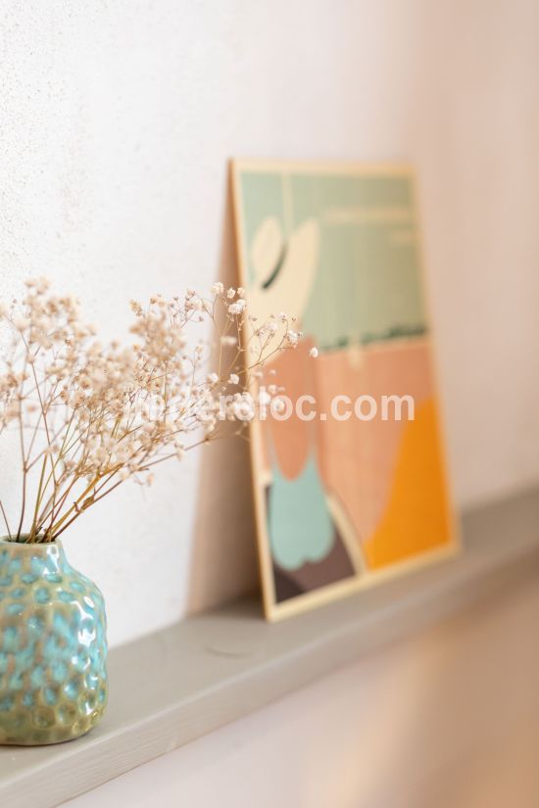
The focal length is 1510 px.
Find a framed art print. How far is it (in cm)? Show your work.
Location: (354, 384)
Endpoints: (326, 165), (354, 588)
Apparent size = √((354 − 326)² + (588 − 165)²) = 424 px
True size ≈ 29.5 cm
Distance = focal length × true size ÷ apparent size = 1510 × 29.5 ÷ 424 = 105.1 cm
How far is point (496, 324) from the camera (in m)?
1.279
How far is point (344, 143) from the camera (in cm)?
107.7
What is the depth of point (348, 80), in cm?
107.8
